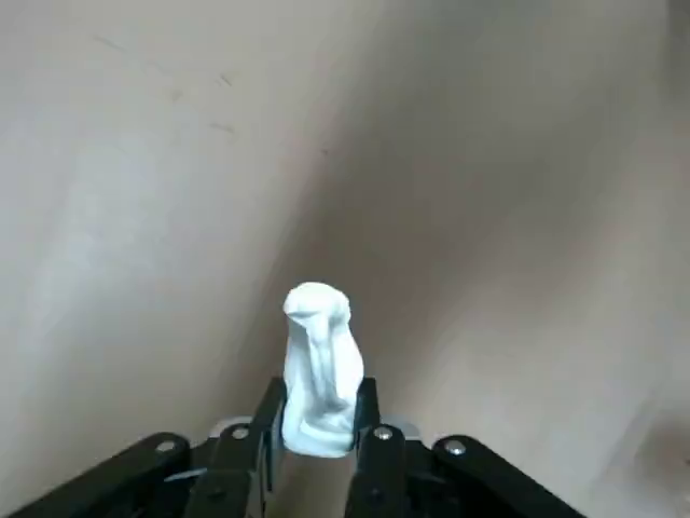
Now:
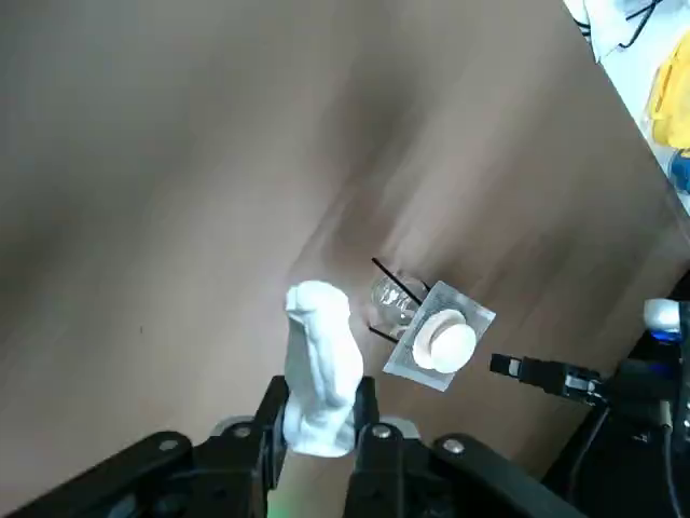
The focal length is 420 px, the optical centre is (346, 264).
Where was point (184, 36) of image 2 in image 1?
[487, 278]
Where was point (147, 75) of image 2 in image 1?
[454, 319]
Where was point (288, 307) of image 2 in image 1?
moved
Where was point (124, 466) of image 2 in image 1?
on the gripper
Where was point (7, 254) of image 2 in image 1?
[336, 486]
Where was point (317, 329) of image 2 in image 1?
moved
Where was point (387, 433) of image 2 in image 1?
on the gripper
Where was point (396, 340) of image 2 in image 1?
out of view
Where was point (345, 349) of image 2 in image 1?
moved
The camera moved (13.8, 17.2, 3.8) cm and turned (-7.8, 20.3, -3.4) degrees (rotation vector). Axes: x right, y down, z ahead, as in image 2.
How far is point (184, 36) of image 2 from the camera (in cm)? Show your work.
Same point in image 1: (487, 278)
Lens distortion: small
Without the rotation = (487, 278) rotated by (7.8, -20.3, 3.4) degrees = (334, 224)
Shift in y = 224 - 36 = 188 px
Pixels from centre = 224 - 264 = -40 px
Depth = (focal length * move down - pixels from centre * move ahead) / shift = (420 * 17.2 - (-40) * 3.8) / 188 = (7224 - (-152)) / 188 = 7376 / 188 = 39.2 cm
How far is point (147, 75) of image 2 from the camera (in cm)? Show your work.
Same point in image 1: (454, 319)
Lens distortion: small
Without the rotation = (454, 319) rotated by (7.8, -20.3, 3.4) degrees = (301, 262)
Shift in y = 262 - 75 = 187 px
Pixels from centre = 262 - 264 = -2 px
Depth = (focal length * move down - pixels from centre * move ahead) / shift = (420 * 17.2 - (-2) * 3.8) / 187 = (7224 - (-7.6)) / 187 = 7231.6 / 187 = 38.7 cm
